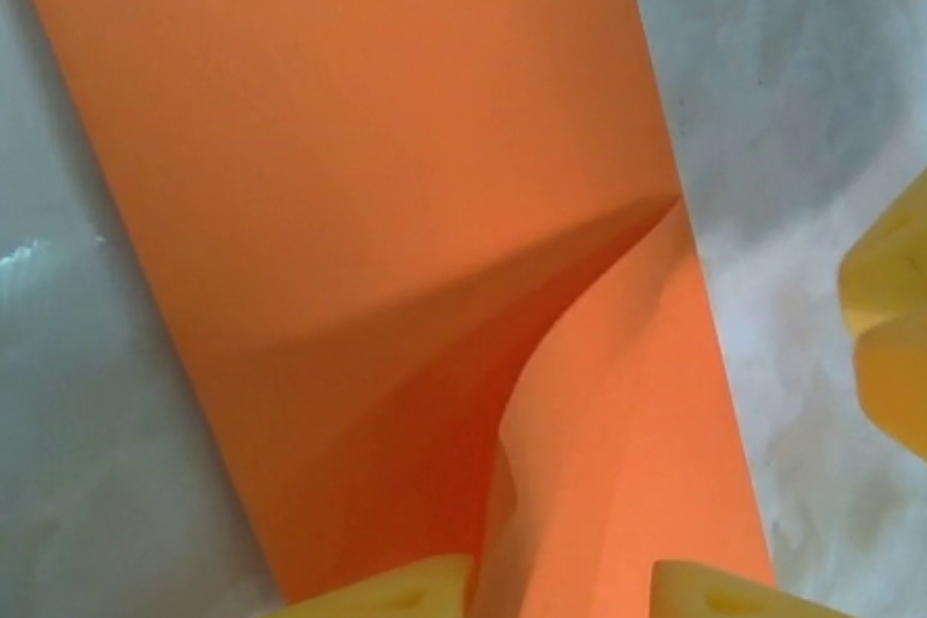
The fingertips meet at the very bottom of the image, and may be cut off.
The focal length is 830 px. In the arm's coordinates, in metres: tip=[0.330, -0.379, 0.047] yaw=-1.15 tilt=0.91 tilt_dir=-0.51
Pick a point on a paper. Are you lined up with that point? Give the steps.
Paper: pixel (368, 101)
Going straight down, the gripper lands at: (418, 548)
Gap right in the image ≈ -0.009 m
Gap up in the image ≈ 0.061 m
Image right, in the arm's axes = (cos(yaw), sin(yaw)) = (cos(-1.15), sin(-1.15)) = (0.408, -0.913)
Image up, in the arm's axes = (-sin(yaw), cos(yaw)) = (0.913, 0.408)
Move = gap right · image right + gap up · image up = -0.009 · (0.408, -0.913) + 0.061 · (0.913, 0.408) = (0.052, 0.033) m
Target = tip + move = (0.330, -0.379) + (0.052, 0.033) = (0.382, -0.346) m
Length of the move = √(0.052² + 0.033²) = 0.062 m
Lined up (within 0.02 m)? 0.062 ≥ 0.02, so no
